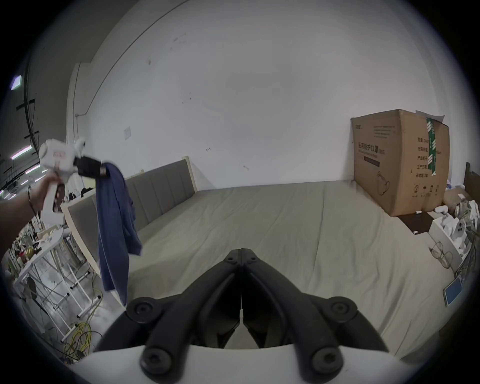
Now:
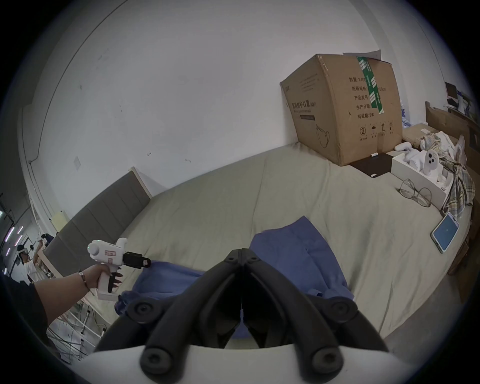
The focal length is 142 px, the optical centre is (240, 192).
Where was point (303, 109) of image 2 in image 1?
[369, 152]
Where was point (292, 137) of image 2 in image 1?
[348, 174]
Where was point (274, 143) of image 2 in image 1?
[332, 175]
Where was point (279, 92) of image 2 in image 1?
[348, 127]
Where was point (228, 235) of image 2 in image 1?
[292, 258]
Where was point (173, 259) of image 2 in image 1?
hidden
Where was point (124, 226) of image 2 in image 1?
[163, 210]
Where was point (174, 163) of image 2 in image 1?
[231, 166]
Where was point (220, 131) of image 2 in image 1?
[285, 150]
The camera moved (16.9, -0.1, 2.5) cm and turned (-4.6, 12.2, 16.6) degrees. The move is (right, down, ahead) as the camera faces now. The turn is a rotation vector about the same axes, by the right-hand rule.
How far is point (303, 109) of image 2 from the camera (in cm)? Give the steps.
Match in image 1: (369, 152)
Lens distortion: too large to triangulate
Depth ≈ 71.1 cm
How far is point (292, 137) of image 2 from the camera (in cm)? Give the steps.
Match in image 1: (348, 174)
Lens distortion: too large to triangulate
Depth ≈ 105.7 cm
